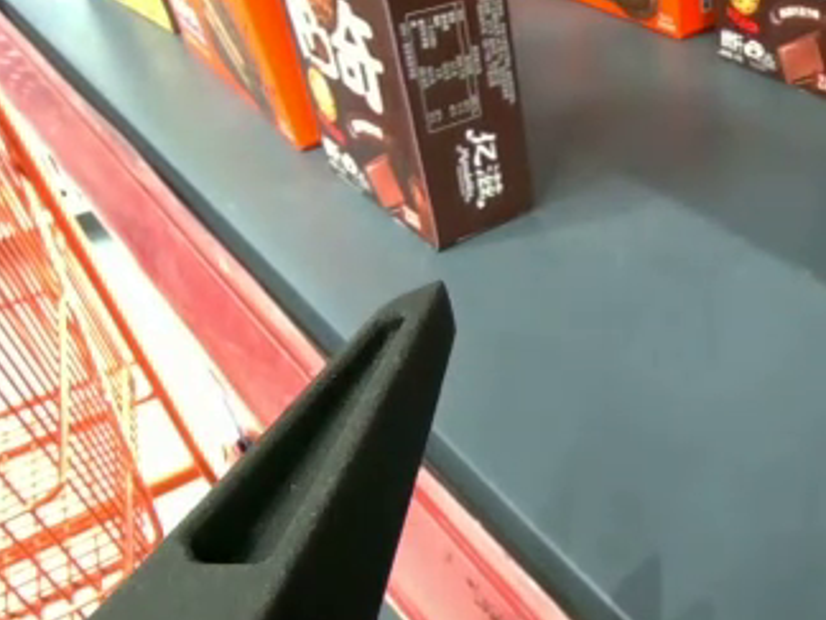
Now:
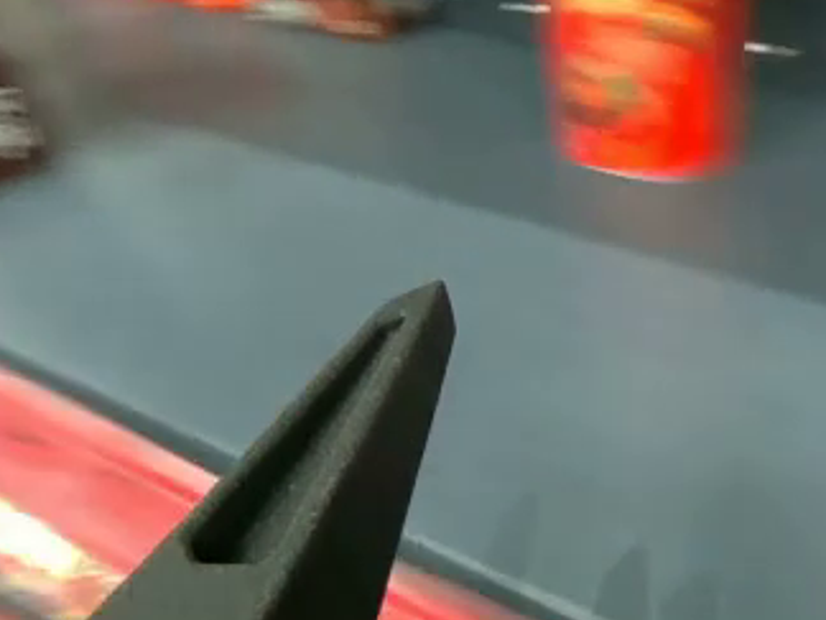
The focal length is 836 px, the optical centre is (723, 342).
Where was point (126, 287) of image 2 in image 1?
[610, 431]
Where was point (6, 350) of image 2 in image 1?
[484, 492]
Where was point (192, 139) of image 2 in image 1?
[657, 220]
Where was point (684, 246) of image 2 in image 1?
out of view
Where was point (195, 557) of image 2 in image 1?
on the gripper
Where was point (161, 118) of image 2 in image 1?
[621, 184]
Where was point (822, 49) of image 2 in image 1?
out of view
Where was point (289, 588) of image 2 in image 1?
on the gripper
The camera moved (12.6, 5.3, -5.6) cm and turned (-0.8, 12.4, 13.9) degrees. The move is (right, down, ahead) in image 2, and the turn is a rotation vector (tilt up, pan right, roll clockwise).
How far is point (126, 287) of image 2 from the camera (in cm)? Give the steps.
Same point in image 1: (610, 431)
Lens distortion: too large to triangulate
Depth by eye ≈ 27.5 cm
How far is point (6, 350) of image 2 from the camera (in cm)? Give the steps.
Same point in image 1: (484, 492)
Lens distortion: too large to triangulate
Depth by eye ≈ 25.4 cm
